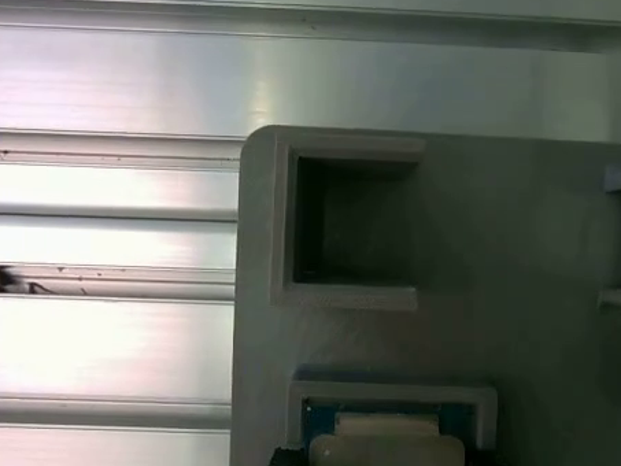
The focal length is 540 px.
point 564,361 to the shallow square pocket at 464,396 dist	3.6 cm.
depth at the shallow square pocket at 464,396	15.6 cm.
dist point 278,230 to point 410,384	6.6 cm.
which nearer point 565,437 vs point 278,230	Point 278,230.
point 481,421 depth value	15.6 cm.
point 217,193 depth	16.6 cm.
